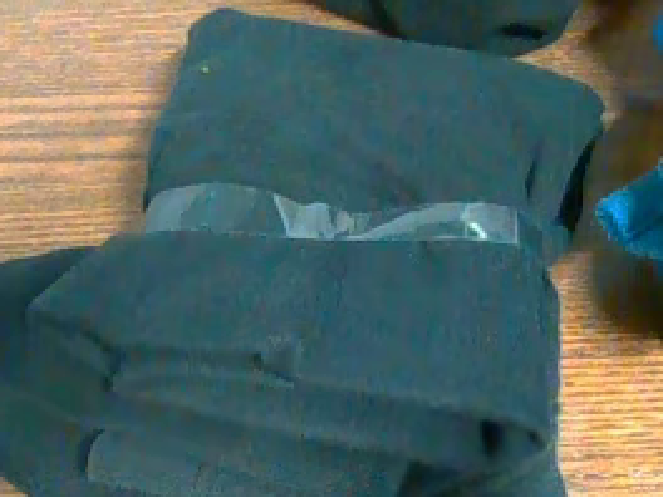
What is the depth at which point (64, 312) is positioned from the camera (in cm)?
17.4

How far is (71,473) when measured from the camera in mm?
165

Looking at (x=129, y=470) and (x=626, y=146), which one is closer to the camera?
(x=129, y=470)

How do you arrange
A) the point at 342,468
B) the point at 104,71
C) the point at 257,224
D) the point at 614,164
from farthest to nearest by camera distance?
the point at 104,71
the point at 614,164
the point at 257,224
the point at 342,468

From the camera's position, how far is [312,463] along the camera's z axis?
0.159 metres

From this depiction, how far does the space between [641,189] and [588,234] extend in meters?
0.036

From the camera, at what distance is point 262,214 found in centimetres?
19.2

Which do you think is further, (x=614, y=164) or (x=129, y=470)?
(x=614, y=164)

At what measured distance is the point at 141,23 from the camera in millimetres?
293

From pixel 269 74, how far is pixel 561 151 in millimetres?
79

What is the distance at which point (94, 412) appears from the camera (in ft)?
0.553

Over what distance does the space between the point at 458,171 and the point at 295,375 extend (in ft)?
0.234

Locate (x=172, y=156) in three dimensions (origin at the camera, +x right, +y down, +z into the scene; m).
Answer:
(-0.039, -0.022, 0.207)

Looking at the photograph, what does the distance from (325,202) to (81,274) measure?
58 mm

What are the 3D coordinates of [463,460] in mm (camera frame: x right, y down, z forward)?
(26, 42, 156)

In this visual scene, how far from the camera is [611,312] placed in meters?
0.211

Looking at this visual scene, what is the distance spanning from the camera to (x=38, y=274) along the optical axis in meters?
0.184
